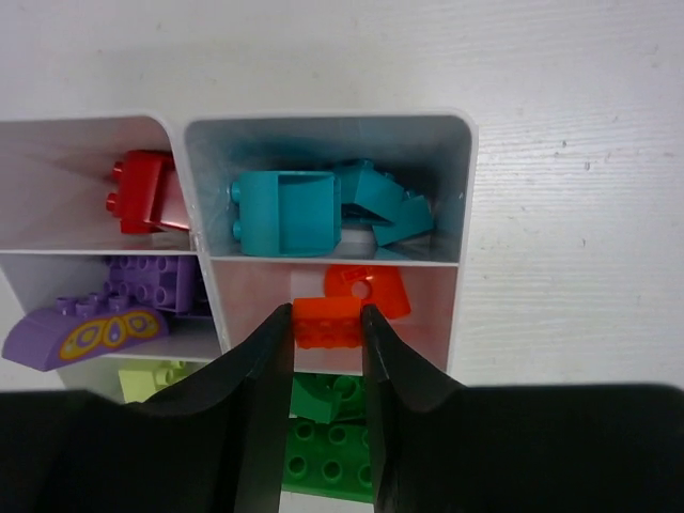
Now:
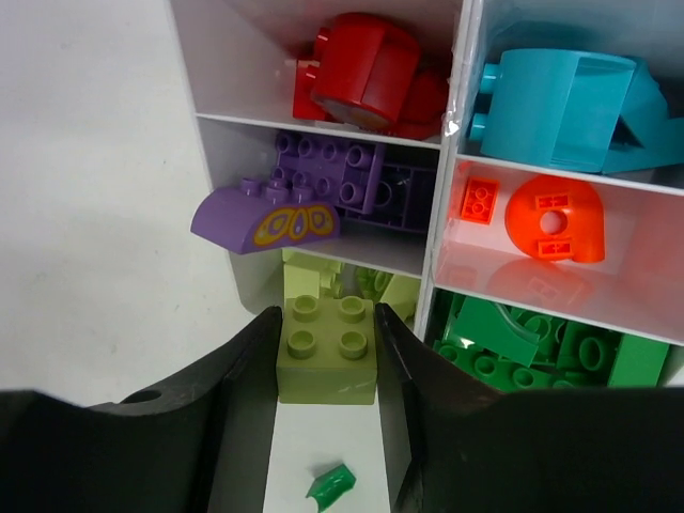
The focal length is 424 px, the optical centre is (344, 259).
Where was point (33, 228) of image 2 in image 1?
out of view
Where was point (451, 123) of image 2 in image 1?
[195, 235]
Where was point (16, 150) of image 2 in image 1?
out of view
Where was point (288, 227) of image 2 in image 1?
[101, 336]
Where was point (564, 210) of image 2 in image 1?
[367, 277]
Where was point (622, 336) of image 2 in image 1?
hidden
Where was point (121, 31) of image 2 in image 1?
out of view
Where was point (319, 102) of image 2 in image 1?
[124, 222]
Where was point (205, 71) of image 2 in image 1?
[0, 213]
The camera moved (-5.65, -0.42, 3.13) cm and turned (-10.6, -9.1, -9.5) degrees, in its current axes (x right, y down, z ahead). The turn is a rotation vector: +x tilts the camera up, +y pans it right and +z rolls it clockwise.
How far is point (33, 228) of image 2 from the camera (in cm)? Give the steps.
Match in image 1: out of view, so can't triangulate
Depth by eye ≈ 35.6 cm
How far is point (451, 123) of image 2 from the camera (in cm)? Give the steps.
Match in image 1: (195, 235)
Lens distortion: small
With the camera's turn undone = (195, 235) rotated by (10.6, 9.1, 9.5) degrees = (276, 139)
Disparity in x = 276 - 451 = -175 px
Pixels from centre = 276 - 344 = -68 px
Depth = (focal length × move right - pixels from centre × move ahead) / disparity = (424 × (-5.65) - (-68) × 3.13) / (-175) = (-2395.6 - (-212.84)) / (-175) = -2182.76 / (-175) = 12.5 cm
